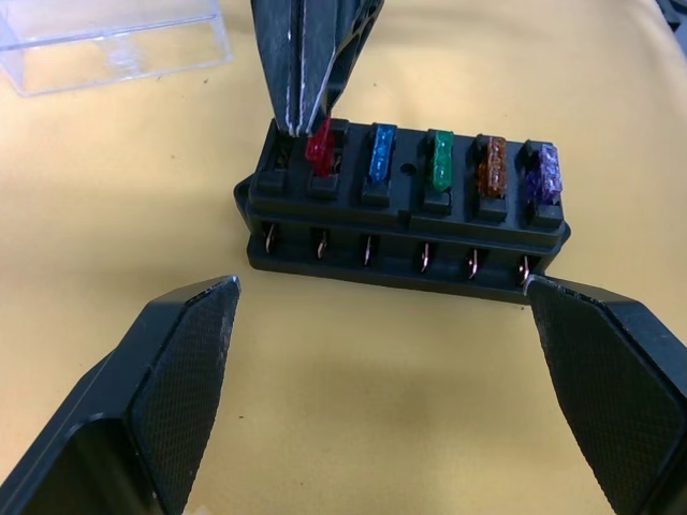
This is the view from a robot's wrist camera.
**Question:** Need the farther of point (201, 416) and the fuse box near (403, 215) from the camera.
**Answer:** Of point (201, 416) and the fuse box near (403, 215), the one farther from the camera is the fuse box near (403, 215).

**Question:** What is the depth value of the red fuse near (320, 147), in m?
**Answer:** The camera sees the red fuse near (320, 147) at a depth of 0.13 m.

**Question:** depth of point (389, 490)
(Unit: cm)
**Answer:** In this image, the depth of point (389, 490) is roughly 11 cm.

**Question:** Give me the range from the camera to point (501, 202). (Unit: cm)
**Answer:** The camera is separated from point (501, 202) by 12 cm.

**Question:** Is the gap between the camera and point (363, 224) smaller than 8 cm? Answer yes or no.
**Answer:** No.

